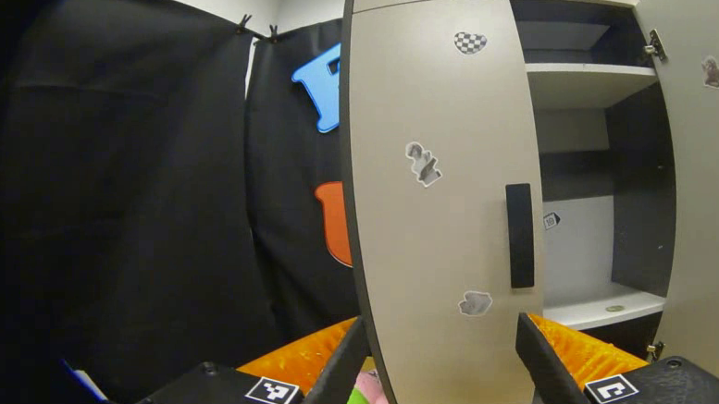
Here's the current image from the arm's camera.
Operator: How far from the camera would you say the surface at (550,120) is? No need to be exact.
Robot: Approximately 21 in
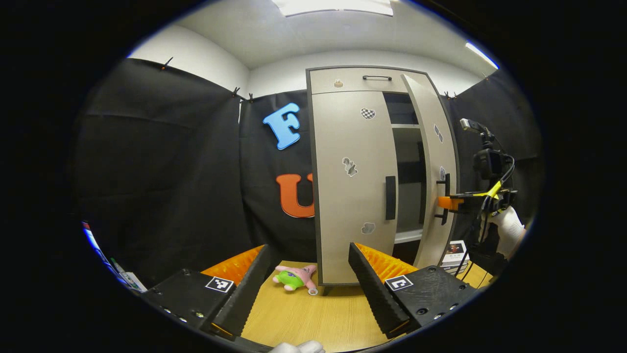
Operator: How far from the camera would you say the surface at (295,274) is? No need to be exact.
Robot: Approximately 23 in
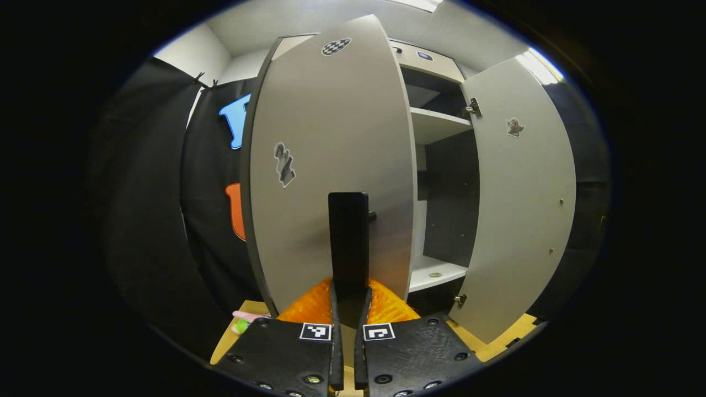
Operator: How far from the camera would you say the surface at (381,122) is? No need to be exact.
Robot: Approximately 6 in
